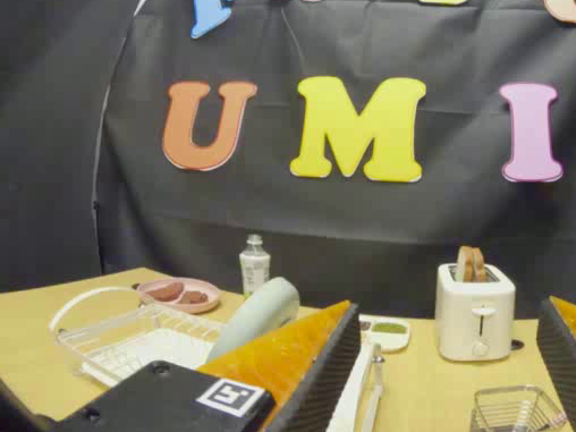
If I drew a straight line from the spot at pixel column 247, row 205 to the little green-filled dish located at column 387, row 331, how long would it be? 51.0 centimeters.
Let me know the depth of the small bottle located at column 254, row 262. 72.0 centimeters.
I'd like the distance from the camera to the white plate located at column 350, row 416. 40.0 centimeters.
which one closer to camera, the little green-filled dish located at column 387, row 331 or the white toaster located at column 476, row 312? The white toaster.
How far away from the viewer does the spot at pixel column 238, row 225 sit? 100.2 centimeters.
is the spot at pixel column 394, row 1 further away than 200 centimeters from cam No.
